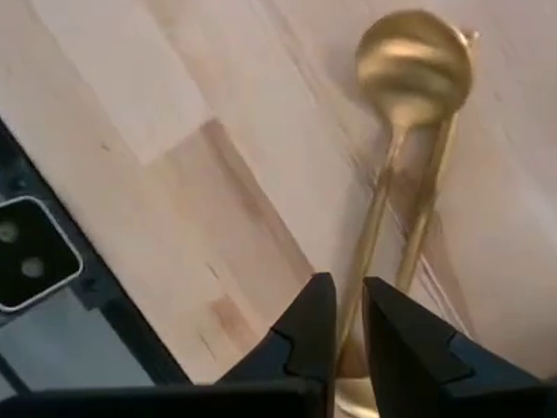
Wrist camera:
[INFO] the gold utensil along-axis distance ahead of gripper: 2 inches.
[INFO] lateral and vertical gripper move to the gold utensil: Right 1 inch and up 2 inches.
